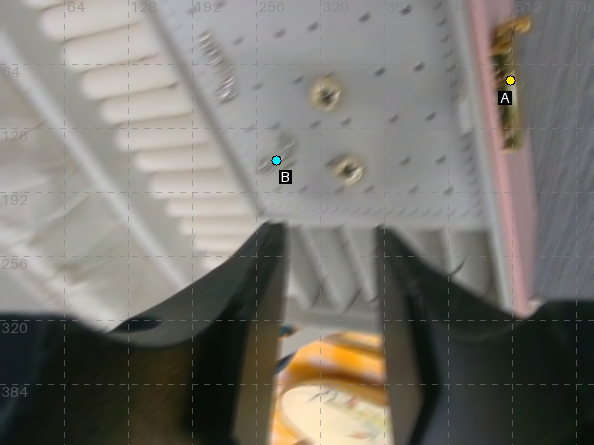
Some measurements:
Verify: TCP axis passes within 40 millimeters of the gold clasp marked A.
no

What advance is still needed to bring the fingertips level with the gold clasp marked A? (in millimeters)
approximately 17 millimeters

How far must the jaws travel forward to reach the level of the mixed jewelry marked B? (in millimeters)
approximately 35 millimeters

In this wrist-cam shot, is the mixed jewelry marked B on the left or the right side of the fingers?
left

